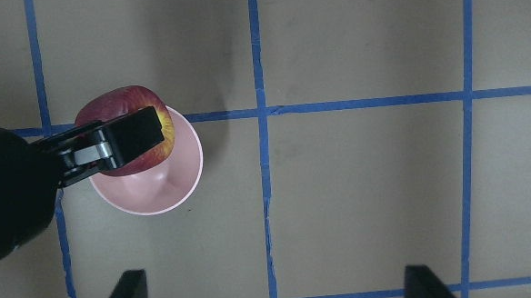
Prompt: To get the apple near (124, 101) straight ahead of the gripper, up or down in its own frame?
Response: up

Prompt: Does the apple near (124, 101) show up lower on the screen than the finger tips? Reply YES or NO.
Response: NO

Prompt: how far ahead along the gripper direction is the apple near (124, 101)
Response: 17.3cm

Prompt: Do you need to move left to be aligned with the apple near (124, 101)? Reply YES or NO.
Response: YES

